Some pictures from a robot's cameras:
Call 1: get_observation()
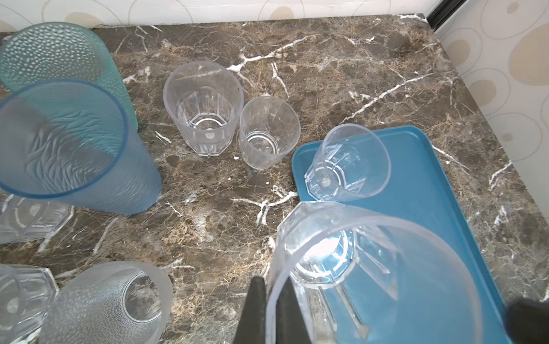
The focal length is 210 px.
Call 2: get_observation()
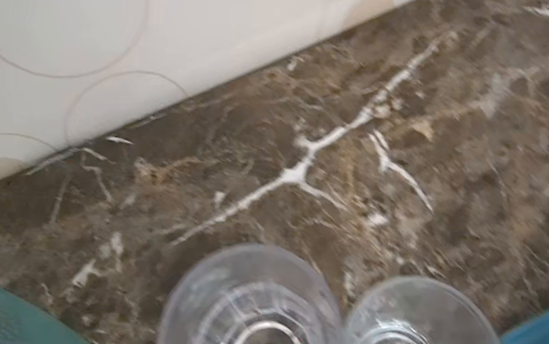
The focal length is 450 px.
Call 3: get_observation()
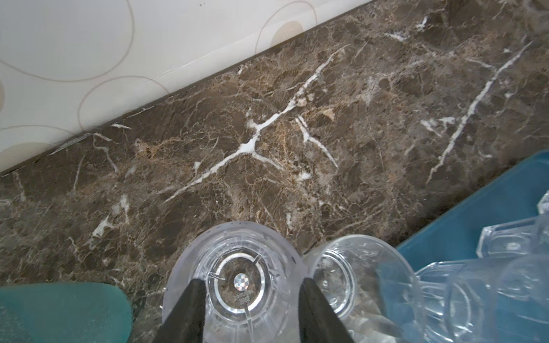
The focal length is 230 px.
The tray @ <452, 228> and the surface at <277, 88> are 22.9 centimeters apart.
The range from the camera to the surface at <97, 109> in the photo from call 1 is 17.8 centimeters.
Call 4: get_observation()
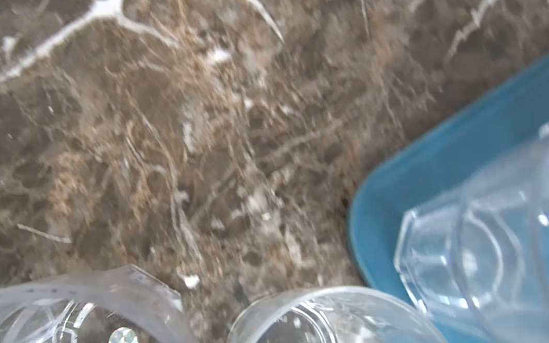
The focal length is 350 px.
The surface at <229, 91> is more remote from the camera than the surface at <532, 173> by 8.3 centimeters.
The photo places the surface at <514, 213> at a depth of 11.5 centimeters.
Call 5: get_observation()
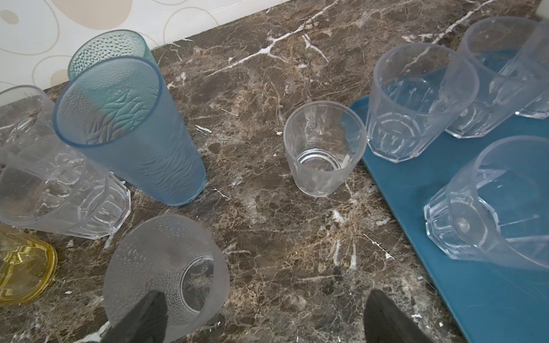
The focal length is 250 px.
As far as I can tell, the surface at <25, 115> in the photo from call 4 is 16.8 centimeters from the camera.
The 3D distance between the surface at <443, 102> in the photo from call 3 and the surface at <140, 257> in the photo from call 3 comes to 37.9 centimeters.
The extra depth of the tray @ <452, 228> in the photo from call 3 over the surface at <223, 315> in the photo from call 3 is 4.9 centimeters.
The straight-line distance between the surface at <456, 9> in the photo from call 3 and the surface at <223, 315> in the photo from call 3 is 48.3 centimeters.
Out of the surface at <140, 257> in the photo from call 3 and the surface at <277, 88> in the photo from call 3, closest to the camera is the surface at <140, 257> in the photo from call 3.
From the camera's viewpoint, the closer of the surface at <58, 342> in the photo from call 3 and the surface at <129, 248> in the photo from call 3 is the surface at <58, 342> in the photo from call 3.
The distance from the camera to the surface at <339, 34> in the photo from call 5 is 39.4 centimeters.
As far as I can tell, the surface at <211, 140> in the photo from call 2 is 35.6 centimeters from the camera.
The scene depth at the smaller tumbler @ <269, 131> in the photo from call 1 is 33.3 centimeters.
